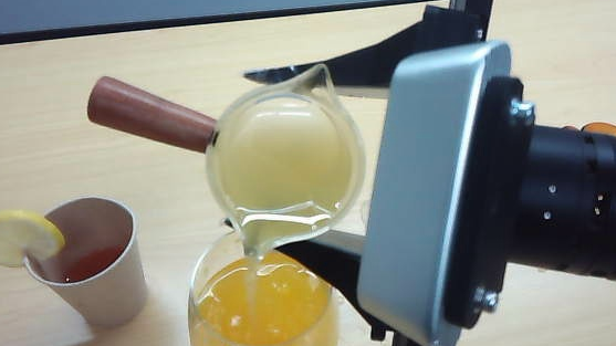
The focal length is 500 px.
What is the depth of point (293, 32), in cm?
69.6
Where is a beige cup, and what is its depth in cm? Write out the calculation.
Location: (97, 224)
Edge pixels: (46, 214), (146, 297)
Apparent size = √((146 − 46)² + (297 − 214)²) = 130 px
Physical size ≈ 10.2 cm
Distance = focal length × physical size ÷ apparent size = 500 × 10.2 ÷ 130 = 39.2 cm
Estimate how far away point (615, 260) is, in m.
0.186
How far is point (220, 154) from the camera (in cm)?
19.4
